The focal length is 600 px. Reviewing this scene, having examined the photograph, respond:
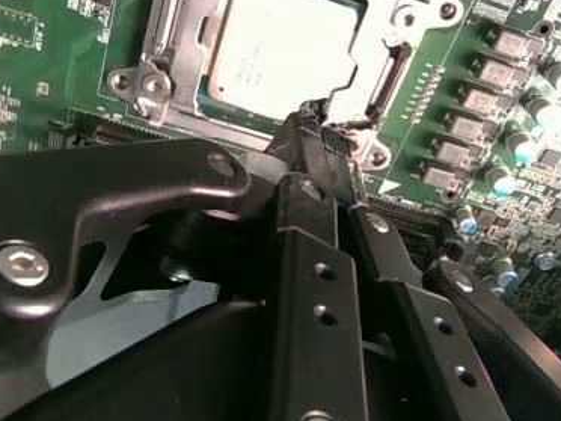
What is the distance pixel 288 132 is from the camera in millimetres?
151

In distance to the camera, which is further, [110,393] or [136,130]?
[136,130]

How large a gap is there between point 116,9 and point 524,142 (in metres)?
0.142

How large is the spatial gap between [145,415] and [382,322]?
4.7 centimetres

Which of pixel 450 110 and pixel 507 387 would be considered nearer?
pixel 507 387

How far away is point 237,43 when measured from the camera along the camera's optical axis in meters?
0.184

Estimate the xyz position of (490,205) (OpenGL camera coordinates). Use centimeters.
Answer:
(7.9, 0.2, -22.7)

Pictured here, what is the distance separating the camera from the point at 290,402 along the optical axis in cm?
6.8

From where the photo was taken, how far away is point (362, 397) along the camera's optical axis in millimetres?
73

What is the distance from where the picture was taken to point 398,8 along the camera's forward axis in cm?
18.0

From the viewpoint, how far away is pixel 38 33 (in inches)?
7.51

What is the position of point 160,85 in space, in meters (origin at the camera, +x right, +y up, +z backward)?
(-0.040, 0.041, -0.195)

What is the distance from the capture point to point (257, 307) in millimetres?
91

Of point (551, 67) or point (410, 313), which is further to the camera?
point (551, 67)

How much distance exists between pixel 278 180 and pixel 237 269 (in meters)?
0.025

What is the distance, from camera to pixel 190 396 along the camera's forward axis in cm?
7.2

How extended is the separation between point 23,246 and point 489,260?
0.204 metres

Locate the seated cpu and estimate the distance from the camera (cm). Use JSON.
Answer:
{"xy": [273, 43], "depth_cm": 18.4}
